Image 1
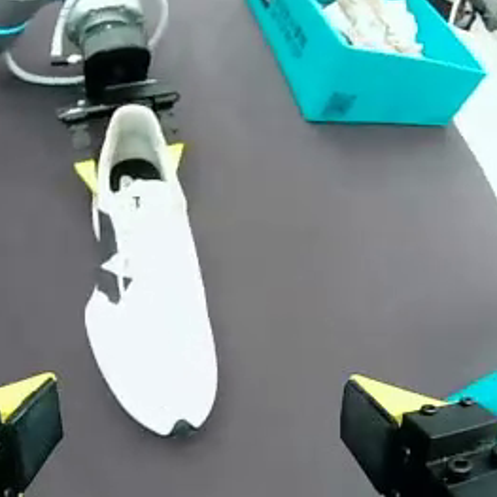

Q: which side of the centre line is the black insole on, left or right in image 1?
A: left
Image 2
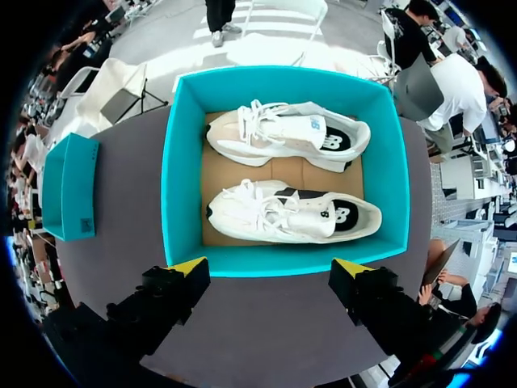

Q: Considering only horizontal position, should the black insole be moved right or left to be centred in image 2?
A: left
